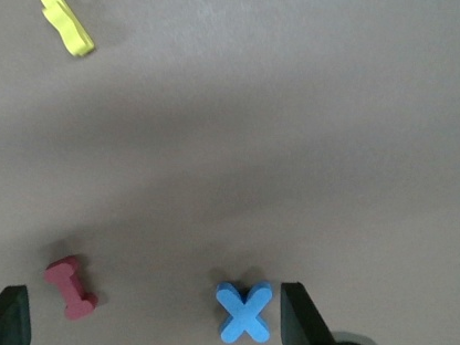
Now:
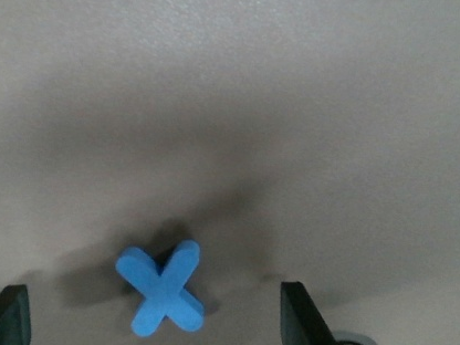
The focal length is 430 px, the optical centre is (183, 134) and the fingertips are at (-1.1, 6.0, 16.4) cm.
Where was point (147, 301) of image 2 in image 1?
[233, 320]
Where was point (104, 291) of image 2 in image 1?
[202, 310]
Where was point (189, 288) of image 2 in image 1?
[262, 313]
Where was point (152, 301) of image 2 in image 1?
[236, 320]
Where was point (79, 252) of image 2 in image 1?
[187, 282]
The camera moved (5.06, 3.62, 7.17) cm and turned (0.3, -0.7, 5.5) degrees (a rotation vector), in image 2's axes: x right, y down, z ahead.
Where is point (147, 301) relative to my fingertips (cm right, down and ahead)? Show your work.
In image 1: (233, 320)
Lens distortion: small
Without the rotation = (233, 320) rotated by (-0.3, 0.7, -5.5) degrees = (256, 317)
Disparity in x = 256 - 147 = 109 px
Pixels from centre = 256 - 183 = 73 px
Depth = (focal length * move right - pixels from centre * move ahead) / disparity = (430 * 5.06 - 73 * 7.17) / 109 = (2175.8 - 523.41) / 109 = 1652.39 / 109 = 15.2 cm
Right of the camera = (x - centre x) * depth / focal length = (147 - 183) * 15.2 / 430 = -1.3 cm
Down from the camera = (y - centre y) * depth / focal length = (301 - 134) * 15.2 / 430 = 5.9 cm
From the fingertips = (right, down, depth) - fingertips = (-1.3, 5.9, 15.2) - (-1.1, 6.0, 16.4) = (-0.2, -0.1, -1.2) cm
Is that point where the fingertips would close? yes
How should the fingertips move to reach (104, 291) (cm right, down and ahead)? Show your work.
In image 1: (202, 310)
Lens distortion: small
Without the rotation = (202, 310) rotated by (-0.3, 0.7, -5.5) degrees = (224, 310)
Disparity in x = 224 - 104 = 120 px
Pixels from centre = 224 - 183 = 41 px
Depth = (focal length * move right - pixels from centre * move ahead) / disparity = (430 * 5.06 - 41 * 7.17) / 120 = (2175.8 - 293.97) / 120 = 1881.83 / 120 = 15.7 cm
Right of the camera = (x - centre x) * depth / focal length = (104 - 183) * 15.7 / 430 = -2.9 cm
Down from the camera = (y - centre y) * depth / focal length = (291 - 134) * 15.7 / 430 = 5.7 cm
From the fingertips = (right, down, depth) - fingertips = (-2.9, 5.7, 15.7) - (-1.1, 6.0, 16.4) = (-1.8, -0.3, -0.7) cm
Is that point where the fingertips would close? yes
